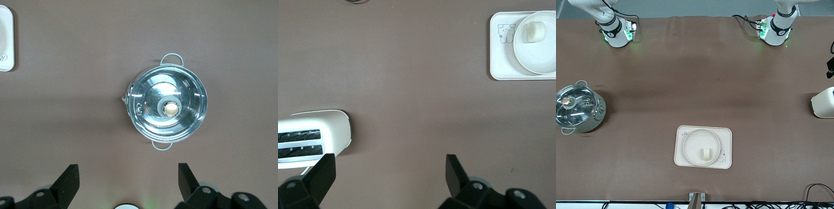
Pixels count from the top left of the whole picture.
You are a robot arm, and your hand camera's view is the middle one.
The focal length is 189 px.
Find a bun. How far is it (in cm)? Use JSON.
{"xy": [537, 31], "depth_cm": 60.8}
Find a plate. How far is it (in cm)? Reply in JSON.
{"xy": [537, 58], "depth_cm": 61.5}
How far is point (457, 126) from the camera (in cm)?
63.6
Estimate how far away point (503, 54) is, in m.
0.619
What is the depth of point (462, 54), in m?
0.626
